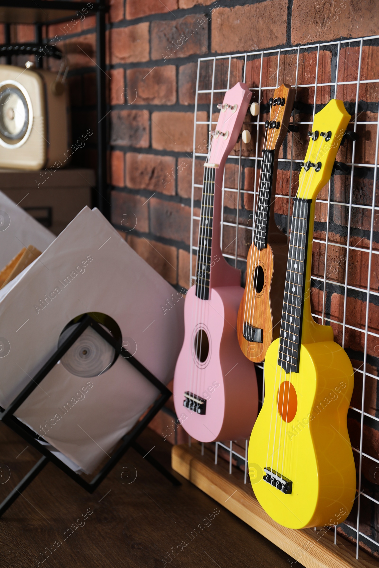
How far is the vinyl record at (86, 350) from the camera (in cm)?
104.4
